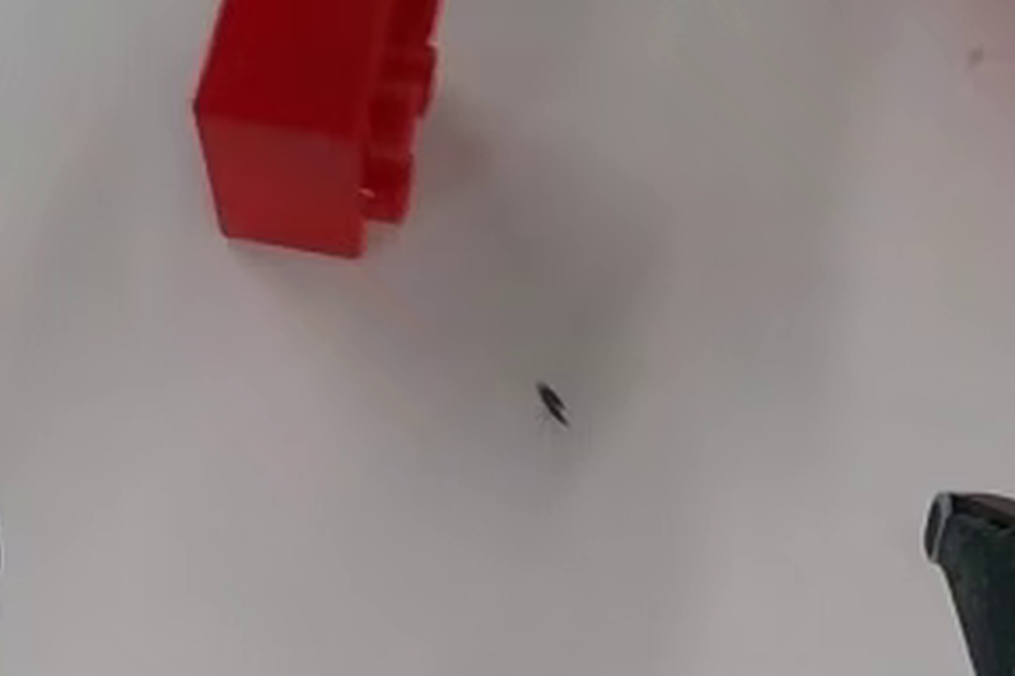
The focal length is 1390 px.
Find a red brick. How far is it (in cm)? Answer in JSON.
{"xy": [316, 68], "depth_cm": 15.4}
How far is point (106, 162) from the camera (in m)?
0.190
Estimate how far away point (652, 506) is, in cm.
17.4
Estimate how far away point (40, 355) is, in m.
0.181
